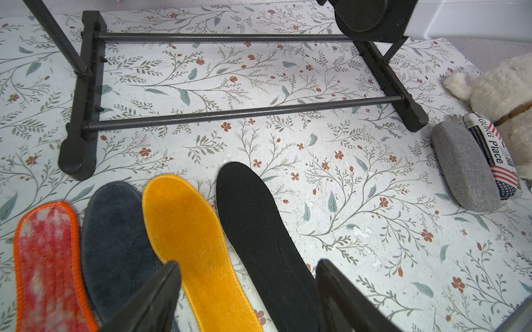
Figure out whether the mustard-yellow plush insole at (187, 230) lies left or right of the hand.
Looks like left.

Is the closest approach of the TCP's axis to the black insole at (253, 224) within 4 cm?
nope

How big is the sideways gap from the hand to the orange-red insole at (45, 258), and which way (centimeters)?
22 cm to the left or so.

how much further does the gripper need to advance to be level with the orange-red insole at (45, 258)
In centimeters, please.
It's 7 cm.

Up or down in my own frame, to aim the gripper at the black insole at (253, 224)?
In the end effector's frame, pointing straight at the black insole at (253, 224) requires the gripper to move down.

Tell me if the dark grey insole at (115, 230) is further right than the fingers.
nope

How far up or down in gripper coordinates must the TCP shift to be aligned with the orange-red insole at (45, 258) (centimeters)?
For the arm to point straight at the orange-red insole at (45, 258), its up/down shift in the gripper's own frame is 9 cm down.

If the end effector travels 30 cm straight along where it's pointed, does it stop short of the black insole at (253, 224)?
nope

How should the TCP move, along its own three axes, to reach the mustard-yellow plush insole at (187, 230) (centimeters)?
Move 8 cm to the left, 8 cm down and 11 cm forward.

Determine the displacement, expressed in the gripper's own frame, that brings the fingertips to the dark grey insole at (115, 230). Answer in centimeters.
Using the gripper's own axes, the move from the fingertips to the dark grey insole at (115, 230) is 16 cm to the left, 7 cm down and 10 cm forward.

